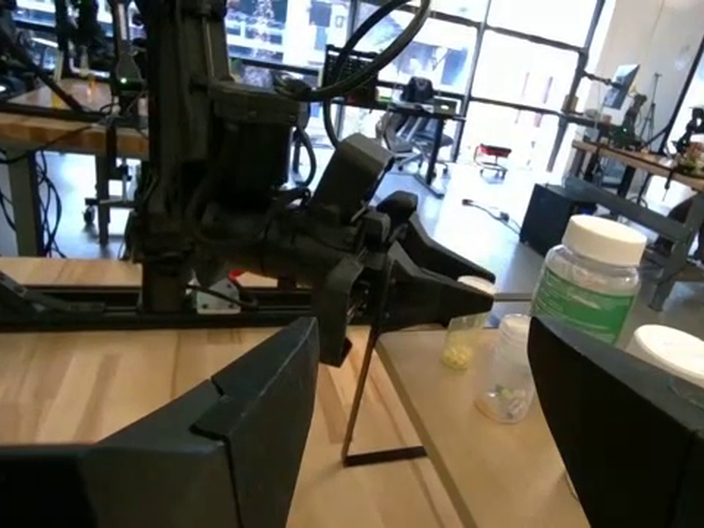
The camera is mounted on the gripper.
How far must I translate sideways so my jaws align with the white cap @ column 600, row 239? I need it in centimetres. Roughly is fine. Don't use digits.
twelve centimetres to the right
Along the approach axis, how far is the white cap @ column 600, row 239 ahead of the jaws? I need it in centimetres. Roughly is fine. Don't use digits.
nineteen centimetres
